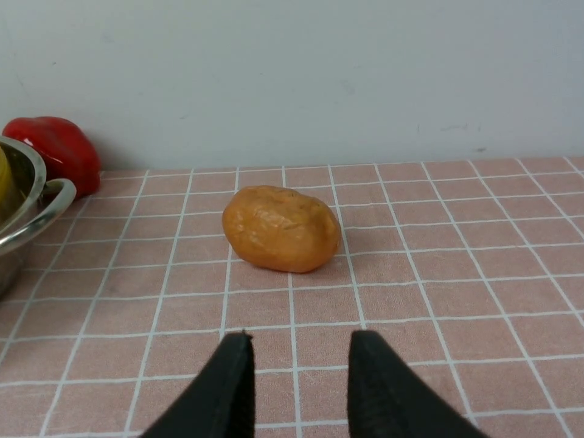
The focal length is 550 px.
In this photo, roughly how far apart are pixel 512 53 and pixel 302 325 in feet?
1.10

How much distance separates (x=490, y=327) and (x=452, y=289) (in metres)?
0.04

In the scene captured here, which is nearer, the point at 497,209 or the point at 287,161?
the point at 497,209

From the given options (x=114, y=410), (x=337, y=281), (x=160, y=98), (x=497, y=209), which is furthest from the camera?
(x=160, y=98)

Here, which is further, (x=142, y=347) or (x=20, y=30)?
(x=20, y=30)

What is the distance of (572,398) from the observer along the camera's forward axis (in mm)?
305

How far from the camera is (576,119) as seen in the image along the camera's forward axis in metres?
0.55

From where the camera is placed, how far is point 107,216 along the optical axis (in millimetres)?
503

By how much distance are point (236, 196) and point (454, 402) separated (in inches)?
8.35

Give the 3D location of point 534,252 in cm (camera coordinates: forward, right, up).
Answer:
(42.1, 18.3, -2.6)

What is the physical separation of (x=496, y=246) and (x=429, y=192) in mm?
96

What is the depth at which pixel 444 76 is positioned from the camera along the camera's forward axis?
53.3 cm

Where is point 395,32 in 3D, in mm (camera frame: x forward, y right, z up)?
(513, 95, 171)

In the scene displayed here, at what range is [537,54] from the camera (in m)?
0.52

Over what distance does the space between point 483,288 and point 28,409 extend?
301 mm

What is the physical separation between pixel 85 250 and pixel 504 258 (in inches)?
13.10

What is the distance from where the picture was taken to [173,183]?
0.56 metres

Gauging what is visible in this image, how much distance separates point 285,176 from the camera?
1.809 feet

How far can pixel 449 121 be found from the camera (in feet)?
1.83

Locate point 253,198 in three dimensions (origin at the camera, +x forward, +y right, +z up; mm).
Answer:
(404, -28, 15)

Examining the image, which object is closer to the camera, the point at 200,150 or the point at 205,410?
the point at 205,410

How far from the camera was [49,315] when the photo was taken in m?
0.39

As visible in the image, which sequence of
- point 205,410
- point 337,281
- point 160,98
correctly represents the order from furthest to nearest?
point 160,98, point 337,281, point 205,410
